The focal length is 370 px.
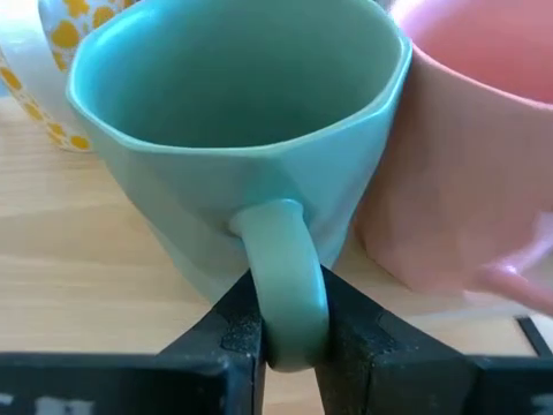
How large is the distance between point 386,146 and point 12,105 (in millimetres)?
249

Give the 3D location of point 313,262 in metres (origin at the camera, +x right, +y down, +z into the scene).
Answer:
(0.008, 0.012, 0.081)

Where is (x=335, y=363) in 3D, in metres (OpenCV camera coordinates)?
(0.012, 0.032, 0.077)

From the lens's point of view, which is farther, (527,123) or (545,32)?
(545,32)

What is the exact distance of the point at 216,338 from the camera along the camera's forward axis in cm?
6.2

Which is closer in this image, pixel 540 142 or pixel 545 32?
pixel 540 142

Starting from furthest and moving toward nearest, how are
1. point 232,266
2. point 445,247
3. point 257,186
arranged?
point 445,247, point 232,266, point 257,186

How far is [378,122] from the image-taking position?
8.8 centimetres

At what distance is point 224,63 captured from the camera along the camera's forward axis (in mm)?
136

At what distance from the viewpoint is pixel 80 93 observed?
89 mm

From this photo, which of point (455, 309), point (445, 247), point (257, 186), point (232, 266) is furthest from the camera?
point (455, 309)

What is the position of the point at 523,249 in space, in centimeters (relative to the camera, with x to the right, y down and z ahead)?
(7.7, 1.3, 12.1)

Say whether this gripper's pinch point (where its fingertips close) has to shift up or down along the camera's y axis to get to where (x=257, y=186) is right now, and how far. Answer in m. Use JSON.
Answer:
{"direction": "up", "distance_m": 0.025}

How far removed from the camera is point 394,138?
0.385 ft

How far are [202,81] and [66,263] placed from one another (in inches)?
4.07

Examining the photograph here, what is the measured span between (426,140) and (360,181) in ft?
0.079

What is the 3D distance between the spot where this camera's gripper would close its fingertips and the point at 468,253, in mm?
64

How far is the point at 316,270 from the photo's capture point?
81mm

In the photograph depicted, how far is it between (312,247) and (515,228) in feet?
0.224

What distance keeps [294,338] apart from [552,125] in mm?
74

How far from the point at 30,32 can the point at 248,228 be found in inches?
4.92

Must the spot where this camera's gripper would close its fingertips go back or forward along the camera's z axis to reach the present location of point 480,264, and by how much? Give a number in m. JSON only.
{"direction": "forward", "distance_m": 0.020}

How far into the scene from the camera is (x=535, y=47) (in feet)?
0.452

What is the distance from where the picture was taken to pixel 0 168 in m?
0.201

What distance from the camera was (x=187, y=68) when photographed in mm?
131

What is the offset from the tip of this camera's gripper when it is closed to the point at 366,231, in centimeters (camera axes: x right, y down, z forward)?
(3.6, -1.0, 5.3)

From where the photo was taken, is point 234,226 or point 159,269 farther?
point 159,269
